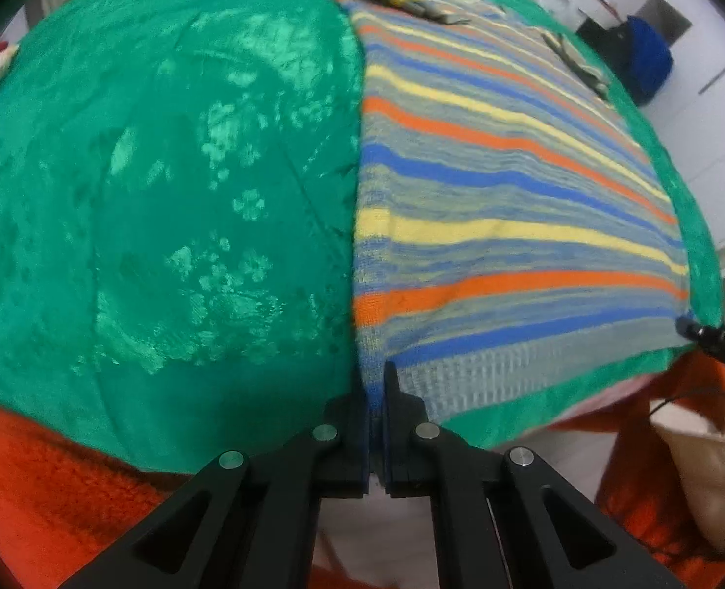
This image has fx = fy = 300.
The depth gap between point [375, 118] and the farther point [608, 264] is 1.5 inches.
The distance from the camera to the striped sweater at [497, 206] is 5.0 inches.
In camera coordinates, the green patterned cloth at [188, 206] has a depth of 3.7 inches.
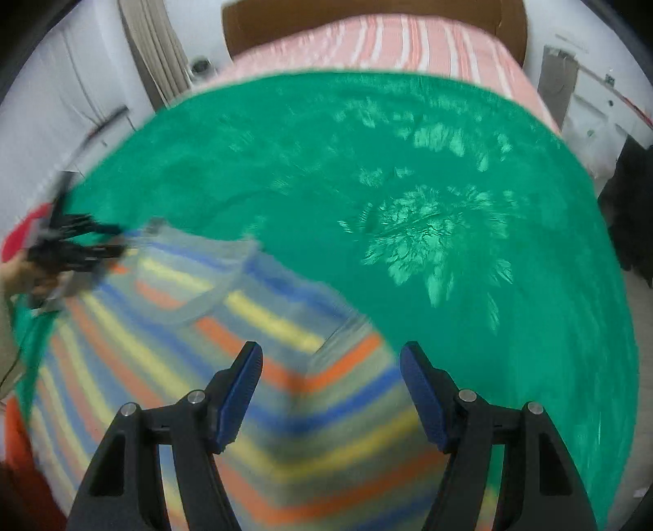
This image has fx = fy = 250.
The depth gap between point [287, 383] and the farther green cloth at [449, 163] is 3.5 inches.
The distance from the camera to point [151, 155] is 16.1 inches.
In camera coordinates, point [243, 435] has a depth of 5.1 inches.
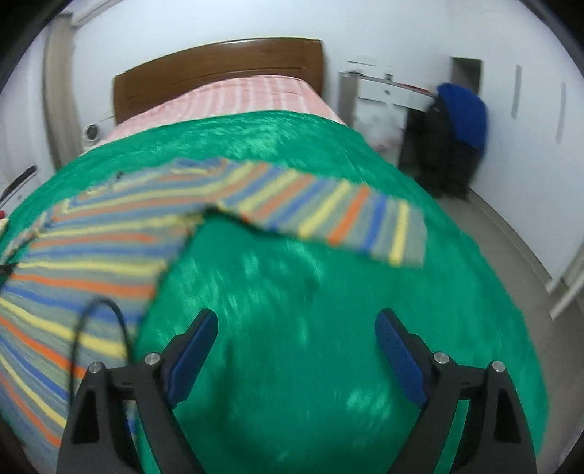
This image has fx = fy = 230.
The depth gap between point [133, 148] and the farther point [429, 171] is 31.8 inches.
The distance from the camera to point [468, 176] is 51.1 inches.
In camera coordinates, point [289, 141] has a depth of 17.3 inches.
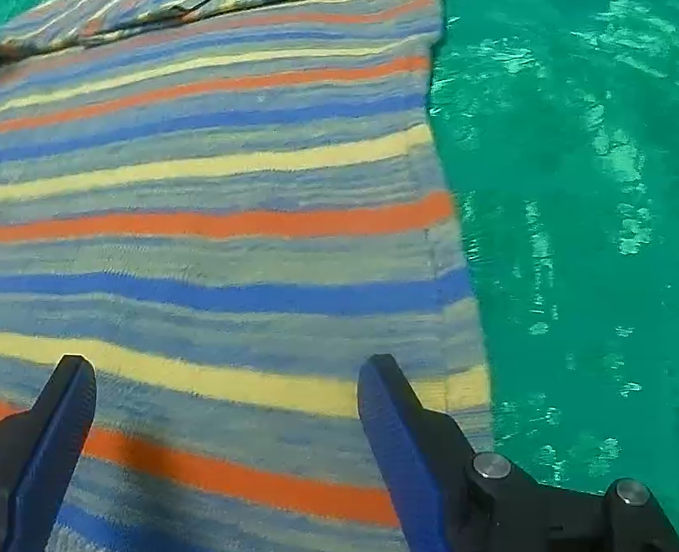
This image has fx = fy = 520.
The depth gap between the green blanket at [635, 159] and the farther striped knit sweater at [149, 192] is 1.1 inches.
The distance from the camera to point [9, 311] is 6.2 inches.
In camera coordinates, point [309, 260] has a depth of 5.9 inches.
